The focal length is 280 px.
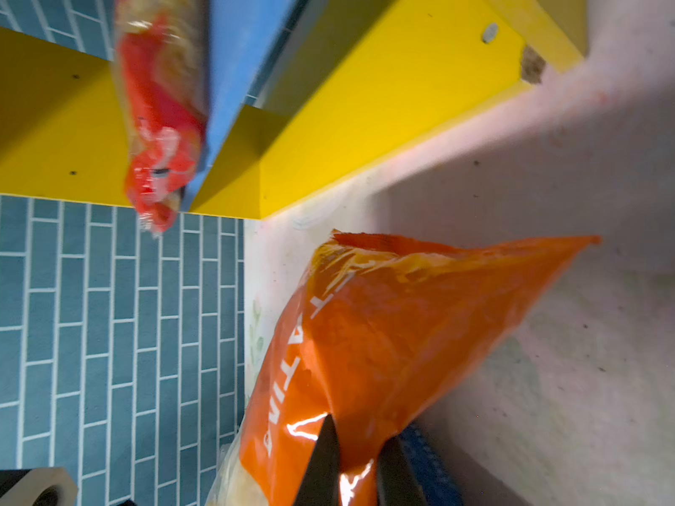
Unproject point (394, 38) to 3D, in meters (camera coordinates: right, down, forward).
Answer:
(0.050, -0.171, 0.246)

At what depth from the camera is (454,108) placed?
0.191m

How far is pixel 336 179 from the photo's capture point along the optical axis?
32.5 centimetres

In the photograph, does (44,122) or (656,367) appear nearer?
(656,367)

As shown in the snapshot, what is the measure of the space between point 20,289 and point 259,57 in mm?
695

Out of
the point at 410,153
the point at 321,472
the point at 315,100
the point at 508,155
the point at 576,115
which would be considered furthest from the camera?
the point at 315,100

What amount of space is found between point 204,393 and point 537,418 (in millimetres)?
731

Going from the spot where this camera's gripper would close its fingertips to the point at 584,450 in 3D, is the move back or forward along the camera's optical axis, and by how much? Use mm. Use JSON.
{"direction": "forward", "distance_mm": 38}

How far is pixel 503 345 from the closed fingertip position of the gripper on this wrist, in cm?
12.2

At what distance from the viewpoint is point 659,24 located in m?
0.118

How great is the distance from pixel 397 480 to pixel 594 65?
7.49 inches

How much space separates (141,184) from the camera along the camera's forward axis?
0.307 m

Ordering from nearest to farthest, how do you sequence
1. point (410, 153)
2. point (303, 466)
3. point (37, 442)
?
point (303, 466)
point (410, 153)
point (37, 442)

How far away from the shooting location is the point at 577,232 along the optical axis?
13.7 cm

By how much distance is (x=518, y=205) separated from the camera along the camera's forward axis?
16.3cm

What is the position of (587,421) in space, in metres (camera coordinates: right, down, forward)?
(0.122, 0.077, 0.130)

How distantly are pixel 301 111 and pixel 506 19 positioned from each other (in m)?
0.327

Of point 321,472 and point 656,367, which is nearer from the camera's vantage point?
point 321,472

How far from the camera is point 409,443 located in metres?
0.202

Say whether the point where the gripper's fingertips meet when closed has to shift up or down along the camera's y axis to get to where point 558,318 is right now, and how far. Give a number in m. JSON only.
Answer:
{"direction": "up", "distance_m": 0.022}

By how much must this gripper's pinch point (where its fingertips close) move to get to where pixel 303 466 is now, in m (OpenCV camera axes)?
(-0.016, 0.015, 0.004)

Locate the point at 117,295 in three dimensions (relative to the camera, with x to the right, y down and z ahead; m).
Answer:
(-0.462, 0.086, 0.627)

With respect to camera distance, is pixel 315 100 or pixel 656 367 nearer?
pixel 656 367

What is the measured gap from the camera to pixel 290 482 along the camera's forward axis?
102 mm

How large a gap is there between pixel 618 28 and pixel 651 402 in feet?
0.519

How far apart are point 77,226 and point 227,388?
456mm

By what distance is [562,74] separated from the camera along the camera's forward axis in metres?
0.147
